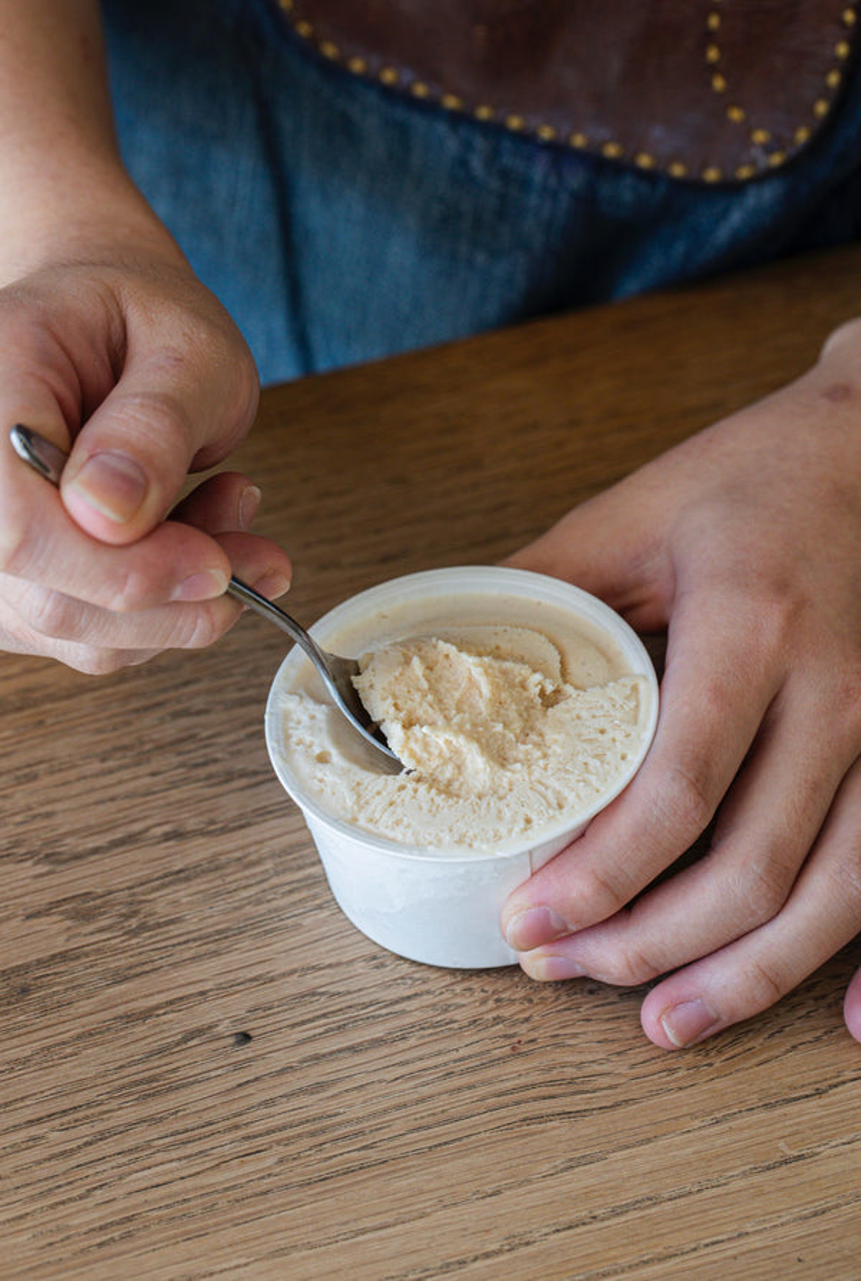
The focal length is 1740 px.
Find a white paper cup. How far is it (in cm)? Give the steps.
Location: (418, 876)
Edge pixels: (406, 957), (484, 566)
Size in pixels = √((484 − 406)² + (957 − 566)²) = 399 px
Physical size ≈ 8.3 cm
Distance = focal length × physical size ÷ size in pixels = 1740 × 8.3 ÷ 399 = 36.2 cm
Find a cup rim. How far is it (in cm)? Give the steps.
Location: (462, 588)
Edge pixels: (273, 769), (637, 636)
Size in pixels = √((637 − 273)² + (769 − 636)²) = 388 px
Physical size ≈ 8.9 cm
Distance = focal length × physical size ÷ size in pixels = 1740 × 8.9 ÷ 388 = 39.9 cm
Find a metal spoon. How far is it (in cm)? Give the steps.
Location: (254, 601)
Edge pixels: (16, 425), (401, 764)
Size in pixels = √((401 − 16)² + (764 − 425)²) = 513 px
Physical size ≈ 11.0 cm
Distance = focal length × physical size ÷ size in pixels = 1740 × 11.0 ÷ 513 = 37.3 cm
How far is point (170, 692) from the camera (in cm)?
43.4
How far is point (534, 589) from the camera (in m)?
0.404
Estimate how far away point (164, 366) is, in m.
0.349
